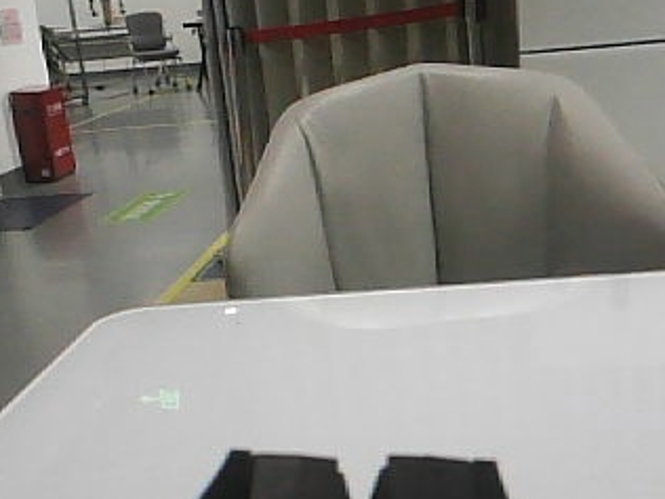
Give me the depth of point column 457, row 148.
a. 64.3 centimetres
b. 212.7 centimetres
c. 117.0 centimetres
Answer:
c
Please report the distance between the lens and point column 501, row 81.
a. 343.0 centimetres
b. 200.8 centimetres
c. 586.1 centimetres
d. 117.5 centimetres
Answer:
d
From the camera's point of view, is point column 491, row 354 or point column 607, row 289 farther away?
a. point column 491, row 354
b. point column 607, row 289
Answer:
b
